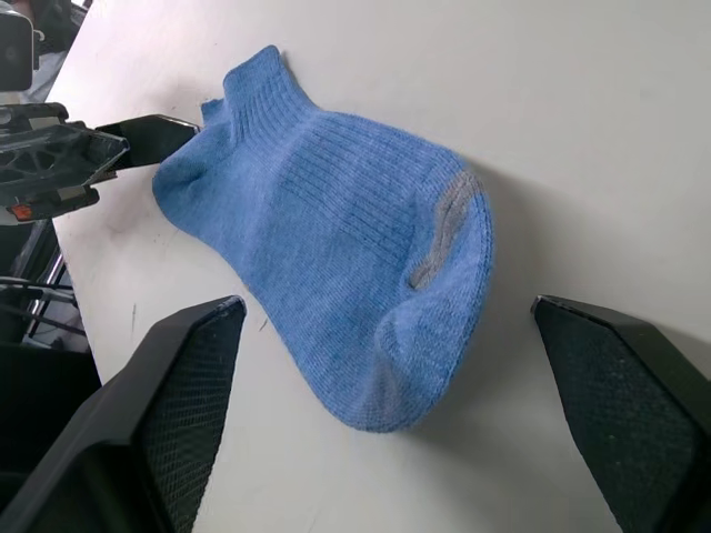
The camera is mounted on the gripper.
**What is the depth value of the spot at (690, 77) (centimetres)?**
9.7

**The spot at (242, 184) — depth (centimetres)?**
19.3

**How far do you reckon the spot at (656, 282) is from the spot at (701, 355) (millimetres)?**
16

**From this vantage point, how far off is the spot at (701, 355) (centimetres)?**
8.0

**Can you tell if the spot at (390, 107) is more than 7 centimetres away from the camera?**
yes

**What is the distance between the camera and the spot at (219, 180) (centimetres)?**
21.1

